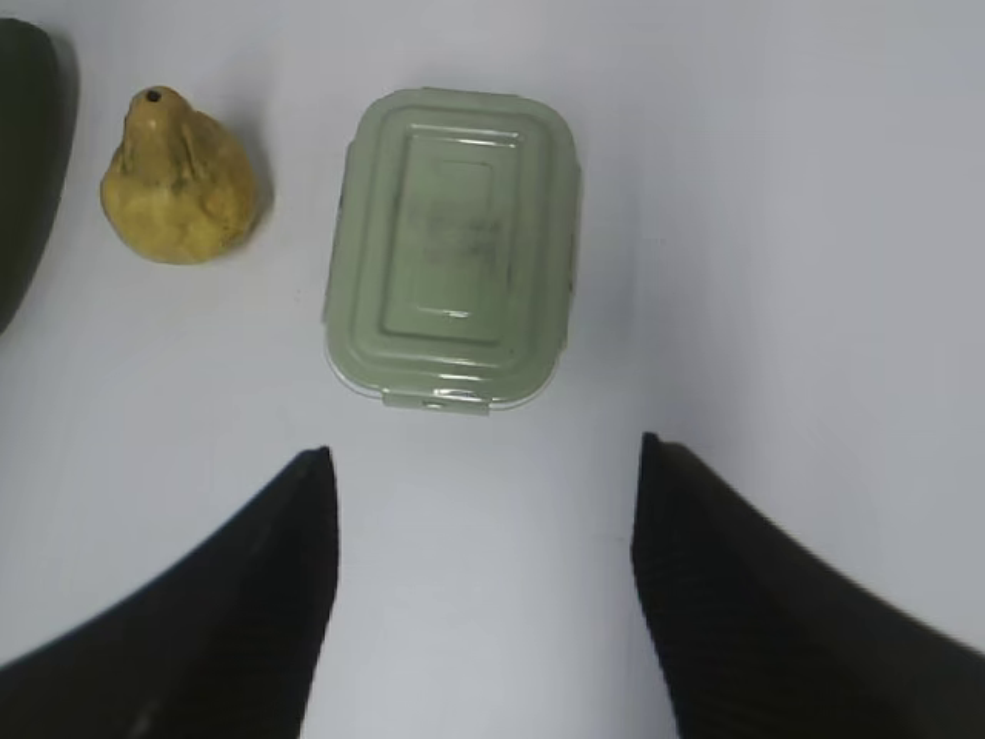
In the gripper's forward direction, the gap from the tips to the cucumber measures 0.30 m.
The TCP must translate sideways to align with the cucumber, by 0.22 m left.
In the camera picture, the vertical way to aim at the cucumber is up.
